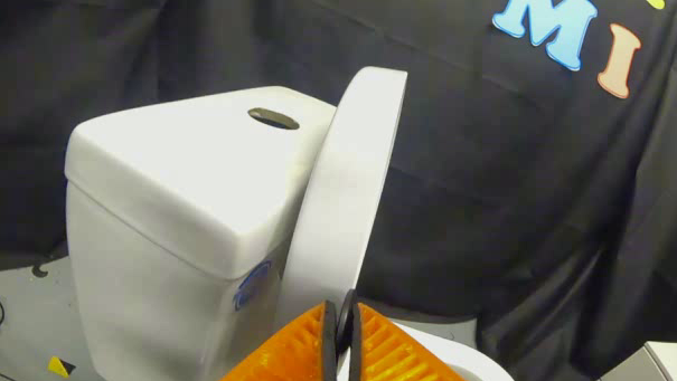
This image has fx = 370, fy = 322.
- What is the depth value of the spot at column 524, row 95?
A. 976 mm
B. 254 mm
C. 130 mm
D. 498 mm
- A.
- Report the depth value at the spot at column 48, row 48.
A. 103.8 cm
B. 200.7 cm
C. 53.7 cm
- C.
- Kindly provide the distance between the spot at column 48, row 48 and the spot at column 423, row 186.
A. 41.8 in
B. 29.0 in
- A.
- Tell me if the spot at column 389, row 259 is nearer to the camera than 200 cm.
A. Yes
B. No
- A.
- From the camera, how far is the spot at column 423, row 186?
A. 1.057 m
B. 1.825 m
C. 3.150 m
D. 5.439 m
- A.
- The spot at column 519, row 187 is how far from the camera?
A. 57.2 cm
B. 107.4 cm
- B.
